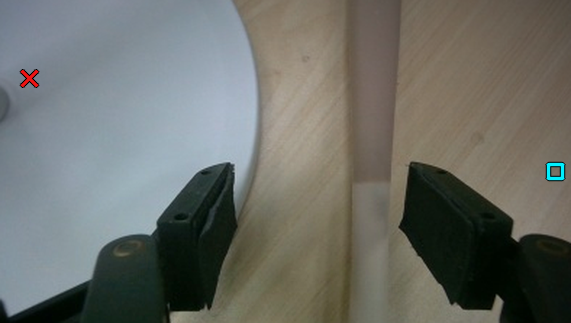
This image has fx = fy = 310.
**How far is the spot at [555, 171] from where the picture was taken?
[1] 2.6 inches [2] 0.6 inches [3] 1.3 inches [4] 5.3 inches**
4

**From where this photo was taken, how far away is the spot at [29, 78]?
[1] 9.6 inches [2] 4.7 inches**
2

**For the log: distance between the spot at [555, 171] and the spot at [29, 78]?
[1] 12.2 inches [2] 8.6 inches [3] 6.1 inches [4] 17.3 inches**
2

